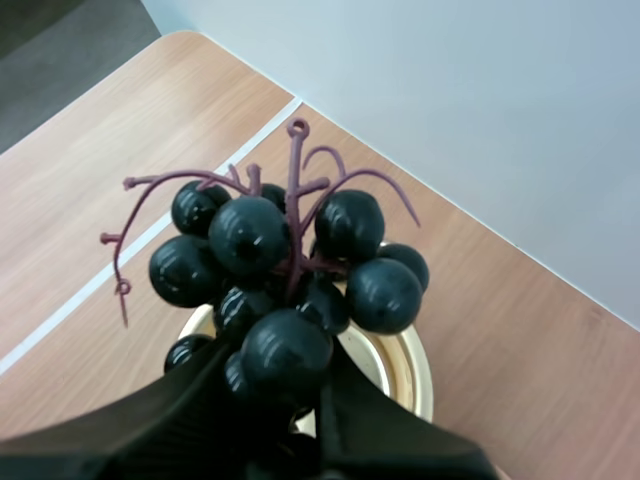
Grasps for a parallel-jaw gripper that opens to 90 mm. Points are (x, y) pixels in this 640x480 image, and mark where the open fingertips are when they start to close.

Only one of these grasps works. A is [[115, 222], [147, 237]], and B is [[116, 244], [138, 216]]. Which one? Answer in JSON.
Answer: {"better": "A", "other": "too_narrow"}

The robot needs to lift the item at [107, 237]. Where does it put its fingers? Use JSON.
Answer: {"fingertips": [[113, 227], [142, 233]]}

